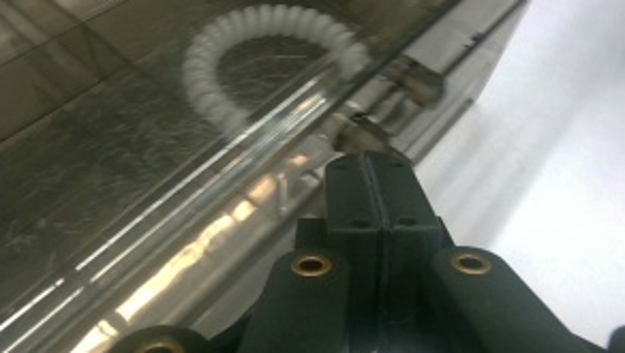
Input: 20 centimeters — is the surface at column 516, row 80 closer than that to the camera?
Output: no
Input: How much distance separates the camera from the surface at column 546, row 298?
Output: 18.7 centimeters
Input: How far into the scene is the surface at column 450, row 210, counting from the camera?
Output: 20.7 centimeters
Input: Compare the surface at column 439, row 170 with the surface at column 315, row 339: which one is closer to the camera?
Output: the surface at column 315, row 339
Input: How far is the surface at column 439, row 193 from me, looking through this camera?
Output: 21.1 centimeters
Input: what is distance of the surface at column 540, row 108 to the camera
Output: 25.0 centimeters
